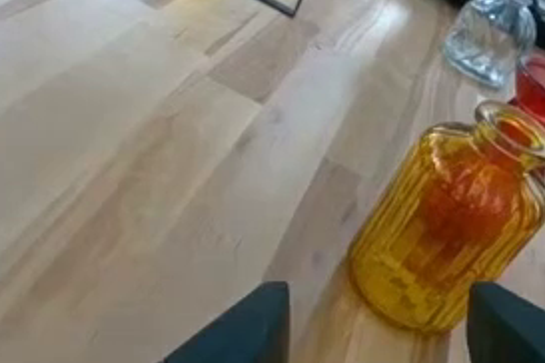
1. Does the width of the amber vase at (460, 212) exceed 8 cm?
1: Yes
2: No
2
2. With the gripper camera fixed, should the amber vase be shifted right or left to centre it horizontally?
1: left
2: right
1
